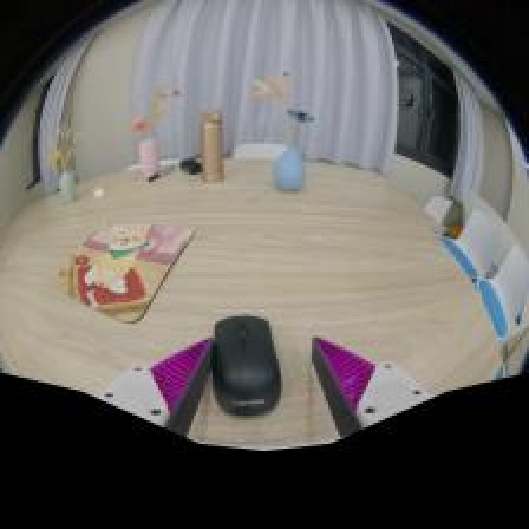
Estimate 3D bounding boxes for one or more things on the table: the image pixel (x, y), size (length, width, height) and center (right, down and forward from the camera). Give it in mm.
- black computer mouse: [246, 371], [92, 50, 56], [-17, 85, 162] mm

